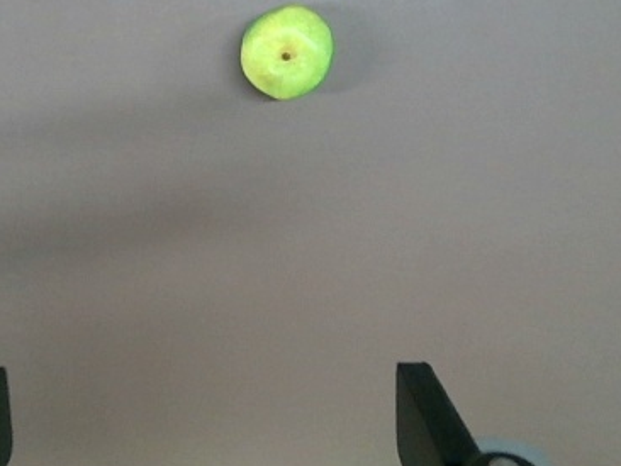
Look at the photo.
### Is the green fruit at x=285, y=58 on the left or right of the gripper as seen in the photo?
right

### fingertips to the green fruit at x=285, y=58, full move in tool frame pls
1.8 inches to the right, 3.2 inches up, 14.9 inches forward

